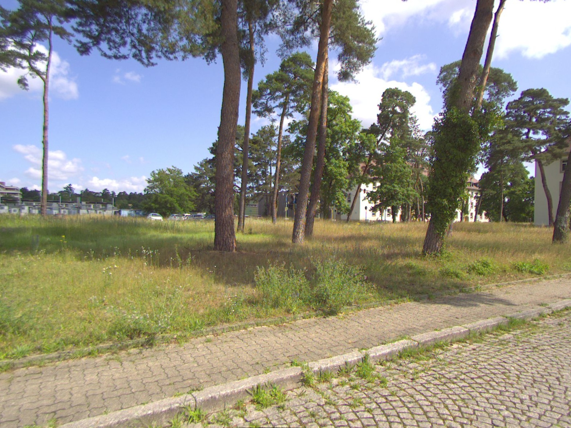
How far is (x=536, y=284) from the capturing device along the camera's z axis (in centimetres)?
826

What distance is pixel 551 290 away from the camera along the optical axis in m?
7.82

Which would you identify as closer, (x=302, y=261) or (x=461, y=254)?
(x=302, y=261)

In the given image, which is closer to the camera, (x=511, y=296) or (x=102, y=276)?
(x=102, y=276)

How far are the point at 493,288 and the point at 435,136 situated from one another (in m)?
4.40

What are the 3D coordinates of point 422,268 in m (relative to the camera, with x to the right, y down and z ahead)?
(3.25, 1.25, 8.48)

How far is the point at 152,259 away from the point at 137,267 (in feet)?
3.89

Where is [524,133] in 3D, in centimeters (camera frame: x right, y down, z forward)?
(3156, -1019, 4791)

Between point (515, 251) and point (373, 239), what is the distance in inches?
228

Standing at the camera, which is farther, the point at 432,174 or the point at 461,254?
the point at 461,254

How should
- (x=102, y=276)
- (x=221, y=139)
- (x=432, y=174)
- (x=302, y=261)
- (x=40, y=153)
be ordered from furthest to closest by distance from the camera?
(x=40, y=153) → (x=221, y=139) → (x=432, y=174) → (x=302, y=261) → (x=102, y=276)

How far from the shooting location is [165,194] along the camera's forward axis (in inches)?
2474

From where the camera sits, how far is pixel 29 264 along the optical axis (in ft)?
25.5

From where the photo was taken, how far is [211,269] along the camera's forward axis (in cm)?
782

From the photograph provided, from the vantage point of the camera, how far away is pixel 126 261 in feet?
26.3

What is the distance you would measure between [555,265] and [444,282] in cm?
541

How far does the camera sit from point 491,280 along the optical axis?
8193 mm

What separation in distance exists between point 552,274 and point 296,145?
141 ft

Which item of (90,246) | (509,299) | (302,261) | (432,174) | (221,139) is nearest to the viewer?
(509,299)

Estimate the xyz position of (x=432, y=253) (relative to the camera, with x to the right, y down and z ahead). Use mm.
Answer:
(4204, 1098, 10235)

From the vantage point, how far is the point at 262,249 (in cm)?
1119

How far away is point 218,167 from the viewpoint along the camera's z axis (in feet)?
35.4

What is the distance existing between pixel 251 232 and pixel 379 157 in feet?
116
